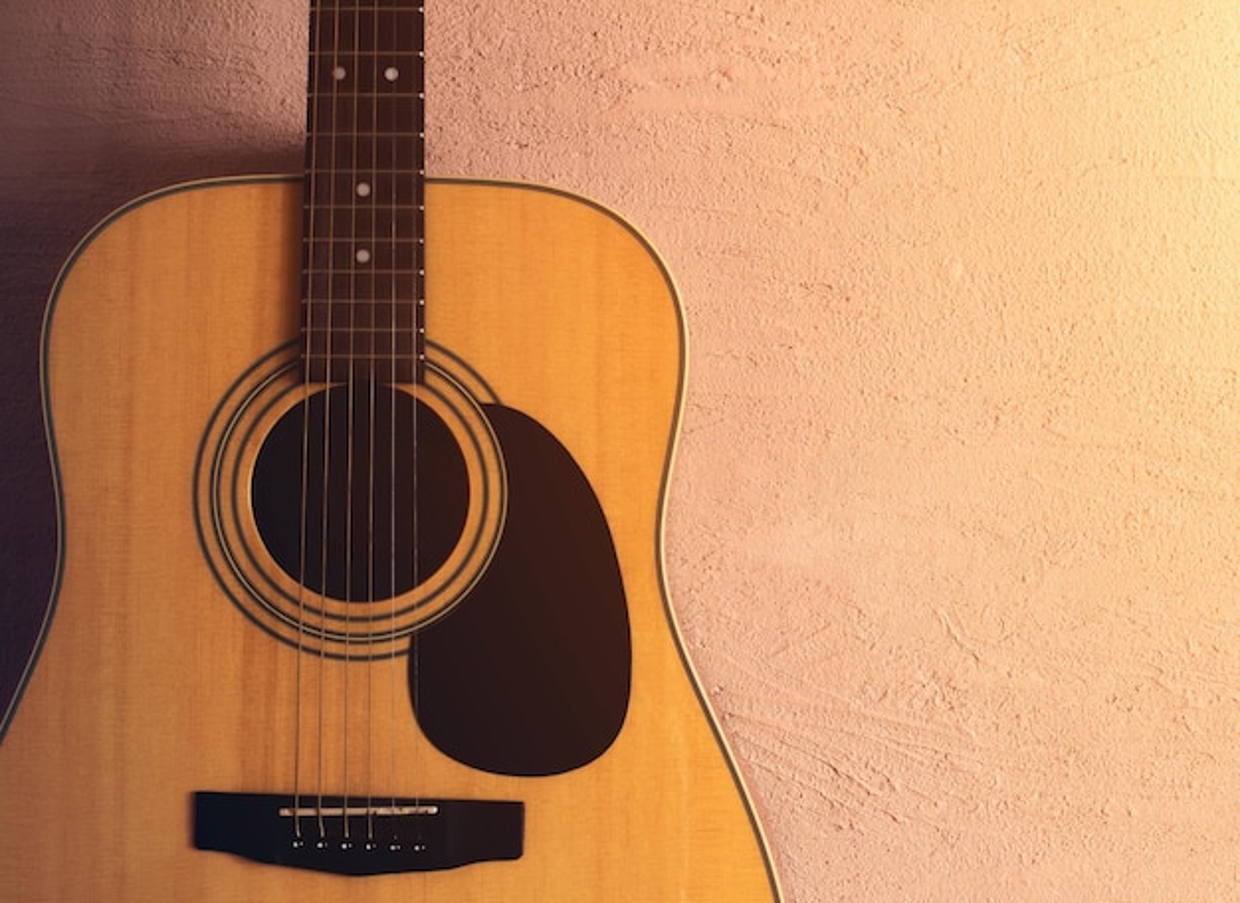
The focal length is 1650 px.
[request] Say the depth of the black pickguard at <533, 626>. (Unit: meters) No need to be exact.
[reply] It's about 0.79m away.
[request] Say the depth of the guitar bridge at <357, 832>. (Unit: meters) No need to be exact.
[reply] It's about 0.77m away.
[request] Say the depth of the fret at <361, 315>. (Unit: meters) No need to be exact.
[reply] It's about 0.80m away.
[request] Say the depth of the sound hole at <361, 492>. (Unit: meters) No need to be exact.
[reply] It's about 0.80m away.
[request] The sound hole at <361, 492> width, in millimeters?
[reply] I'd estimate 104mm.
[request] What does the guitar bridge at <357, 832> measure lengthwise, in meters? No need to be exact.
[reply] 0.15m or so.
